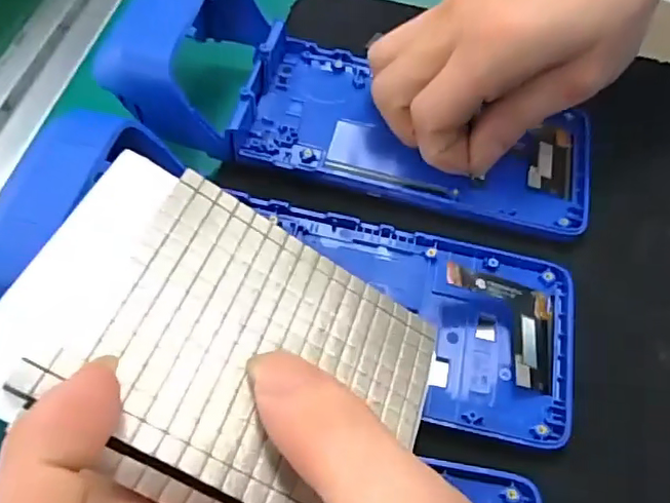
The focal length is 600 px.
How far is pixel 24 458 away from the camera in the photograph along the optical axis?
11.7 cm

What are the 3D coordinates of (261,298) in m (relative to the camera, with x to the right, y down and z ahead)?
(-0.022, 0.014, 0.178)

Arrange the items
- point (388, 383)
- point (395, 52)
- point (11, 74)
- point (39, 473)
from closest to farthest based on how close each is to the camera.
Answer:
1. point (39, 473)
2. point (388, 383)
3. point (395, 52)
4. point (11, 74)

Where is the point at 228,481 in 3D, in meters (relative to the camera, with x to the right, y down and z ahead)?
(-0.026, 0.057, 0.148)

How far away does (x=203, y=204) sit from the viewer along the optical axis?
0.591ft

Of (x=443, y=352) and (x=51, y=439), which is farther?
(x=443, y=352)

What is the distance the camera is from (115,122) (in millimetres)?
234

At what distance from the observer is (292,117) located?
0.291 metres

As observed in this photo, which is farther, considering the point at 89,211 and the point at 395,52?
the point at 395,52

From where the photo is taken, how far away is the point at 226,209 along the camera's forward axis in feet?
0.600

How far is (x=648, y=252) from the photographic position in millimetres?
274

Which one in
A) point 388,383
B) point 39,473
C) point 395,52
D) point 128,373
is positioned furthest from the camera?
point 395,52

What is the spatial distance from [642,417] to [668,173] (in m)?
0.129

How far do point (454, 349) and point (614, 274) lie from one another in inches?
3.43

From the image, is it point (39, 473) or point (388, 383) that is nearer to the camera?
point (39, 473)

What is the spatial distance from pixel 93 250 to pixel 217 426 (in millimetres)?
56

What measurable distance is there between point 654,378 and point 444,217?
4.36 inches

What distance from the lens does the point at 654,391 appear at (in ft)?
0.801

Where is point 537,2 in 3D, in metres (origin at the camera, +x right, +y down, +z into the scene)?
(0.076, -0.094, 0.228)

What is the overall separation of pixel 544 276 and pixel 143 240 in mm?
168

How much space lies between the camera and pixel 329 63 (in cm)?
31.1

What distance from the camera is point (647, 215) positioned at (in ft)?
0.933

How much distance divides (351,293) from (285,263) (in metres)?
0.024
